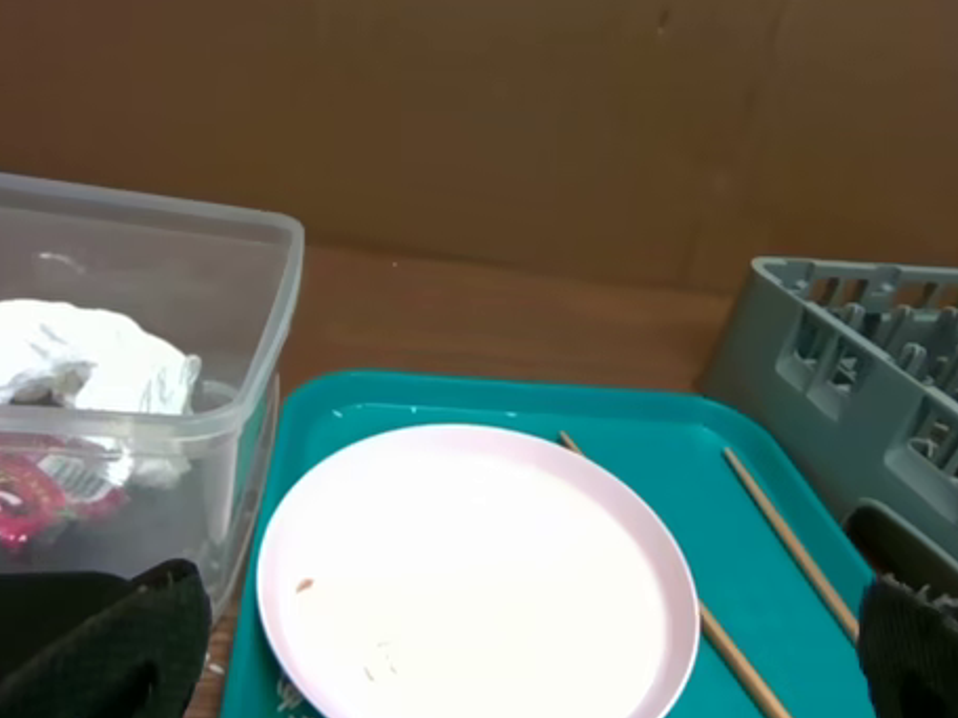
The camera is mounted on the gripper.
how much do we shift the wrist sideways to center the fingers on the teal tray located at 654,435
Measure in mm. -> About 75 millimeters to the right.
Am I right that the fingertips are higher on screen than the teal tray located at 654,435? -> No.
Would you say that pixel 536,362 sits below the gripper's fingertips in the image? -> No.
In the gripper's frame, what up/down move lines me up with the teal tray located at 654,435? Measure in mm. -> Shift 167 millimeters down.
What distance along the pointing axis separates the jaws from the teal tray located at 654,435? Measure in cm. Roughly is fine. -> Something like 30 centimeters.
